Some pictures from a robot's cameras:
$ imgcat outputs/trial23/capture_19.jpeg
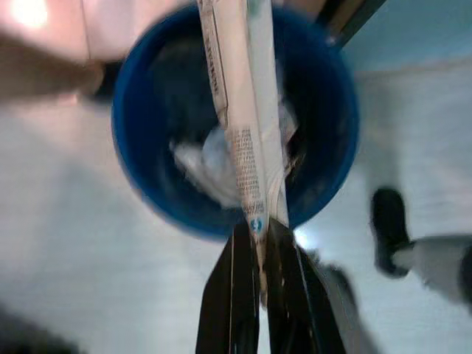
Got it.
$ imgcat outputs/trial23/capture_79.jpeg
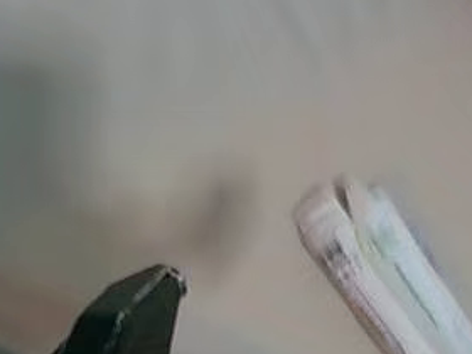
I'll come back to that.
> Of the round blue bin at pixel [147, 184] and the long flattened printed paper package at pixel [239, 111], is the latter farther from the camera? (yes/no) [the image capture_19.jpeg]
No
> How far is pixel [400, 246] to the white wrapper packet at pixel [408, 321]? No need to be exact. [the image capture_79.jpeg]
3 centimetres
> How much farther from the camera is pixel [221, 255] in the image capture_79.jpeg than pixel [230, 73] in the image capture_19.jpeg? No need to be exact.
17 centimetres
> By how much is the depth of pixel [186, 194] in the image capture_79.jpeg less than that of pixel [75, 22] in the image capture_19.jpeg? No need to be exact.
34 centimetres
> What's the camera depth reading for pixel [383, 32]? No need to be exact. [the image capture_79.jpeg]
29 centimetres
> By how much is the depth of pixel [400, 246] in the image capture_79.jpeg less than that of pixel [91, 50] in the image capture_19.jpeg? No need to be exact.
34 centimetres
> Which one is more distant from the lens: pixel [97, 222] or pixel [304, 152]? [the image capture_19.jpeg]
Pixel [97, 222]
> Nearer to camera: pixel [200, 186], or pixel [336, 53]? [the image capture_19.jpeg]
Pixel [336, 53]
